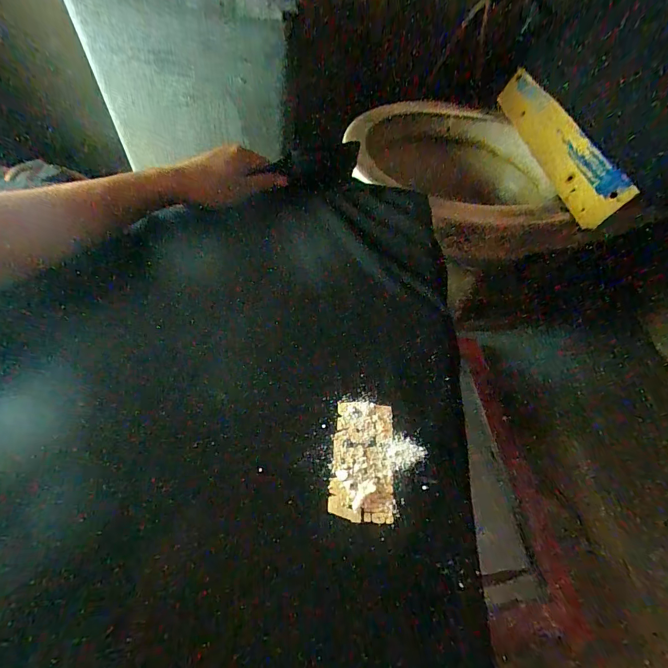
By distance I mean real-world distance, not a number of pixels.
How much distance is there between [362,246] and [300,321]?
0.515 ft

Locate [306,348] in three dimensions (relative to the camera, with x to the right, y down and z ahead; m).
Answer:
(-0.045, 0.024, 0.604)

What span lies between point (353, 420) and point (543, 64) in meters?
0.741

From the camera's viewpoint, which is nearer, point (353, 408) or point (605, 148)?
point (353, 408)

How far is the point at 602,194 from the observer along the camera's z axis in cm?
51.8

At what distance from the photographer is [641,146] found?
1.572 feet

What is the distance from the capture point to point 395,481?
23.7cm

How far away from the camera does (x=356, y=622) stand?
1.282ft

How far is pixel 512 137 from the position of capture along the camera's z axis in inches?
27.93

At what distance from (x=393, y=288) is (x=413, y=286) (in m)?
0.033

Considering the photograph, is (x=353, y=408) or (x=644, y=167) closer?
(x=353, y=408)

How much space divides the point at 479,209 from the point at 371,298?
0.673 feet

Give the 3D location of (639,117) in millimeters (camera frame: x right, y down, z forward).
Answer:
(400, -284, 482)

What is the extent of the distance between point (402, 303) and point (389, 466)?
1.238ft

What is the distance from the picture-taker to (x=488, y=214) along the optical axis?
1.776ft

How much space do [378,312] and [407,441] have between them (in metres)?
0.356

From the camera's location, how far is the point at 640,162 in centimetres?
48.0

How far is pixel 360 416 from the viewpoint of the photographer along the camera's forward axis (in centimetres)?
26.5

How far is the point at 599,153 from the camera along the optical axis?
0.527 meters

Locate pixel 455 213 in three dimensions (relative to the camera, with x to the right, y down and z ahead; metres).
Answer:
(0.176, -0.174, 0.530)
